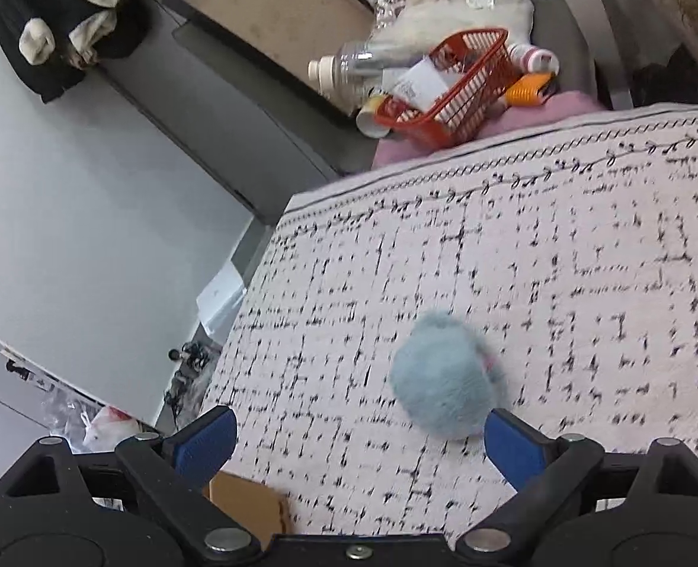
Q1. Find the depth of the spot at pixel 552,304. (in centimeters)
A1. About 33.0 cm from the camera.

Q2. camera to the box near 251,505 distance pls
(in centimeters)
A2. Depth: 34.7 cm.

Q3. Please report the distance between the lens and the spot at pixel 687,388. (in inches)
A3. About 8.7 in from the camera.

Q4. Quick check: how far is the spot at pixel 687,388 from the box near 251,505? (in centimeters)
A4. I get 35.6 cm.

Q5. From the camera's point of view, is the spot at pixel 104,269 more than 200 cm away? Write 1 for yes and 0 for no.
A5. 0

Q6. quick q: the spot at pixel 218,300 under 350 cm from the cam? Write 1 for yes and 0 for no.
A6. 1

